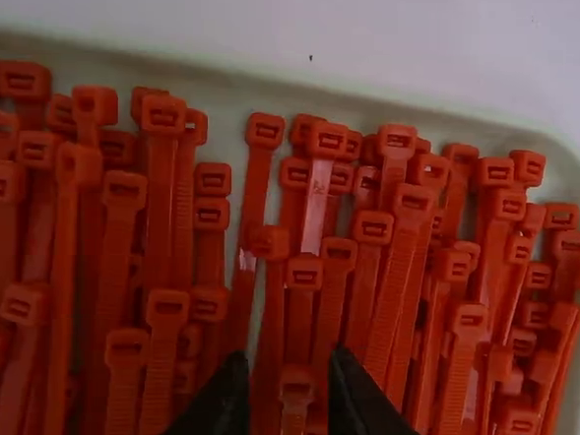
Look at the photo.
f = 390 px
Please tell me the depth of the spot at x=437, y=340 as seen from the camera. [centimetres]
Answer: 10.5 cm
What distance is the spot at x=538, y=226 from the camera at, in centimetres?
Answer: 11.2 cm
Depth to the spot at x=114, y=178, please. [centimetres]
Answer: 8.7 cm
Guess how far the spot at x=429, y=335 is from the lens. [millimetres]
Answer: 104 mm
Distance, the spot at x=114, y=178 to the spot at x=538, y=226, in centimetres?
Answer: 11.6 cm
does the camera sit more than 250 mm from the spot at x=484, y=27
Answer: Nope
